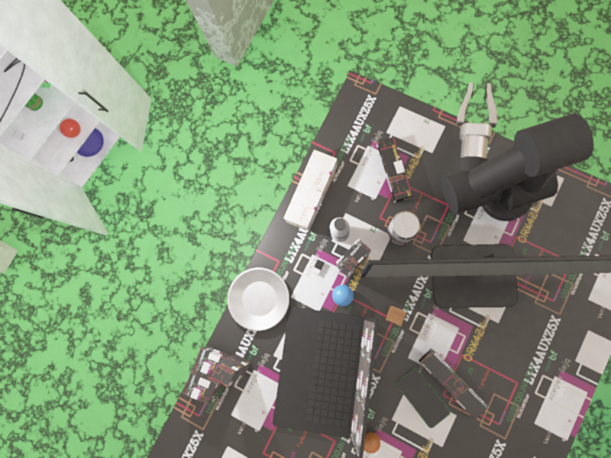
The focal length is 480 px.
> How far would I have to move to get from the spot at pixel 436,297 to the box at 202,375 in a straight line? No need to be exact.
0.7 metres
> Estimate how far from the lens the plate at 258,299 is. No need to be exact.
1.3 metres
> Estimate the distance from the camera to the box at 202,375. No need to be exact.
1.2 metres
